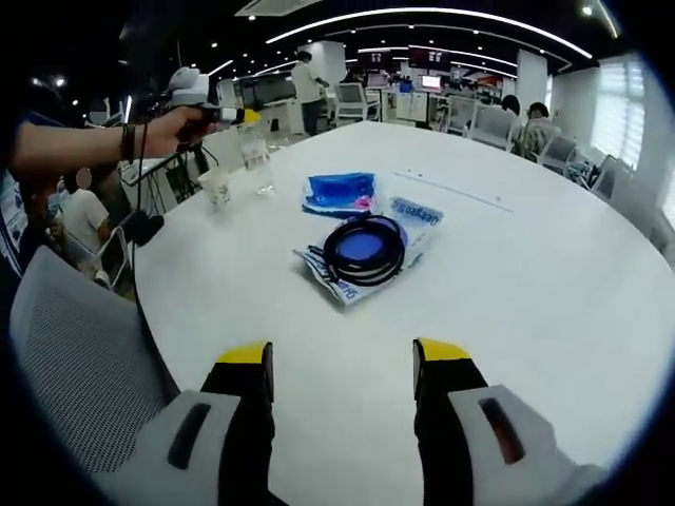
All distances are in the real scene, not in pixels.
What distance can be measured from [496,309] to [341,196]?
1.018ft

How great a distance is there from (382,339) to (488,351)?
0.12m

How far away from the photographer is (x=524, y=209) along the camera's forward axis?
0.37 metres

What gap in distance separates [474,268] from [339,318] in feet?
0.64

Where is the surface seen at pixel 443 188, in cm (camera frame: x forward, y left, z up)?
(44.2, -22.4, 13.4)

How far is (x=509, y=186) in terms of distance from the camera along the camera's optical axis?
45.6cm

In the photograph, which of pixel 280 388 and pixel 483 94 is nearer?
pixel 280 388

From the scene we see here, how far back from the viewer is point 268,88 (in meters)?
4.47

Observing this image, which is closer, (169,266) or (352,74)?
(169,266)

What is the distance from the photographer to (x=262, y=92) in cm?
447.5

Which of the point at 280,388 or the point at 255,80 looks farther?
the point at 255,80

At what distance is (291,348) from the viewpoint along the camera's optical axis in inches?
8.20

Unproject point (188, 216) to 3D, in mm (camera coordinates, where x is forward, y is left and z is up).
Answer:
(437, 365, 78)

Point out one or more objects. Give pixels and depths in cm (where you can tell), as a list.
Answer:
- black coiled cable [364,250]
- small paper cup [215,189]: 39.7 cm
- white round table [526,264]: 25.9 cm
- grey mesh chair [75,348]
- clear plastic bottle [255,164]

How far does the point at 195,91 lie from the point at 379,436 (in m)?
0.50

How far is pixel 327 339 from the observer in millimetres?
214

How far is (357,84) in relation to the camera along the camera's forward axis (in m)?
2.24

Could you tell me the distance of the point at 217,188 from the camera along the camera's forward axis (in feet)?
1.31
